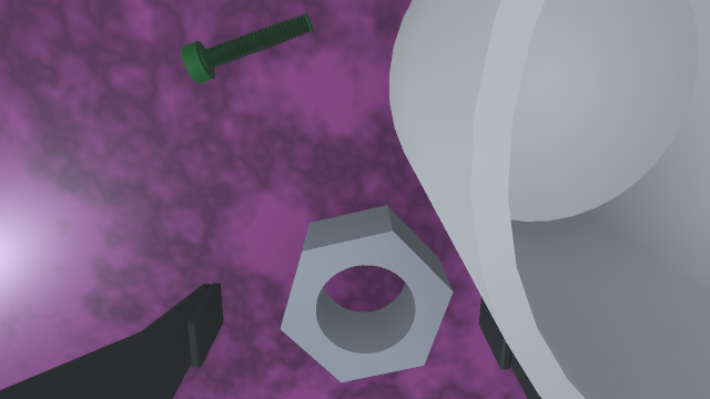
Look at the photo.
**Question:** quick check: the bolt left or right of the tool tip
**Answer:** left

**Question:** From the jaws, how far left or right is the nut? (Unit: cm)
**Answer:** right by 0.5

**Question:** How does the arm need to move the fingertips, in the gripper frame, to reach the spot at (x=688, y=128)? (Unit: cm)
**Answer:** right by 8.4, up by 4.6, forward by 0.5

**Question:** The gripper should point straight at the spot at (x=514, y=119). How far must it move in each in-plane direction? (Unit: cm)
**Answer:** right by 4.2, up by 4.8

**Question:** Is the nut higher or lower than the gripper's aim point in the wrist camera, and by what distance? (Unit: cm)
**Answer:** down by 1.0

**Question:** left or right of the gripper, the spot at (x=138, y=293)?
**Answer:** left

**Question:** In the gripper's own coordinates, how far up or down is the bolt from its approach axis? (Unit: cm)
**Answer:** up by 6.5

